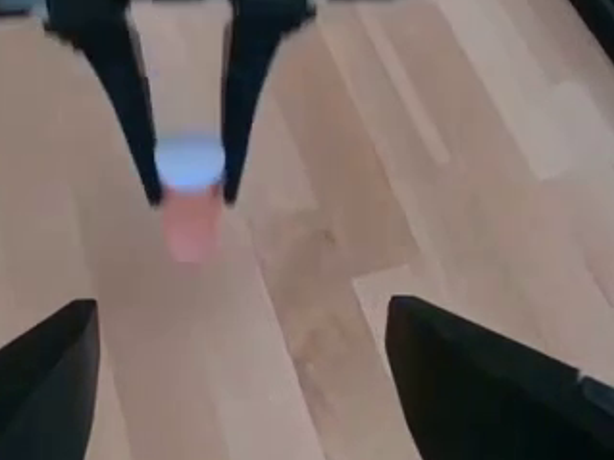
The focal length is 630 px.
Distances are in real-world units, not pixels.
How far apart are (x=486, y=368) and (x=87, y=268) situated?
0.952ft

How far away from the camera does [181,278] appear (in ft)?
1.131

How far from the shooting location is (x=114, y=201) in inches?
13.96

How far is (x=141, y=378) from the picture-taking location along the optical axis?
1.040 feet

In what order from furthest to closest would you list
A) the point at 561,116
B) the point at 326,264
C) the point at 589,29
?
the point at 589,29, the point at 561,116, the point at 326,264

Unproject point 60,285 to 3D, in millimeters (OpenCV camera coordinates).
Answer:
(-135, 31, 327)

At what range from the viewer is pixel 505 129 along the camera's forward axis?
0.435 m

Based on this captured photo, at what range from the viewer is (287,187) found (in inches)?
15.07

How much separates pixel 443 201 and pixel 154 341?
195 mm

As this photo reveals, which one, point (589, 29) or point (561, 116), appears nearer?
point (561, 116)

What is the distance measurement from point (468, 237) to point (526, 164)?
0.231ft

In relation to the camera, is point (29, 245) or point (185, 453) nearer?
point (185, 453)

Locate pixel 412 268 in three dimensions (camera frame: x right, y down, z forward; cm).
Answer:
(5.9, 2.2, 37.8)

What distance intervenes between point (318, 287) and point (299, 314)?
0.78 inches

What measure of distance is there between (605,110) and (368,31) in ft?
0.544

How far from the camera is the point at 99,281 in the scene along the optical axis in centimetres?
33.3

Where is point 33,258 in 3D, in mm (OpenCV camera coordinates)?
(-152, 16, 329)

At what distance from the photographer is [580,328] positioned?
0.384 meters

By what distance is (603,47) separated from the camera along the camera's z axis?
1.584 feet

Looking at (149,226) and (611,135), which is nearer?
(149,226)

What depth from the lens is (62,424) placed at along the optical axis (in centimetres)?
7.9

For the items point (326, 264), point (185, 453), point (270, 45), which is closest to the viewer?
point (270, 45)

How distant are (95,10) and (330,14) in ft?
0.899
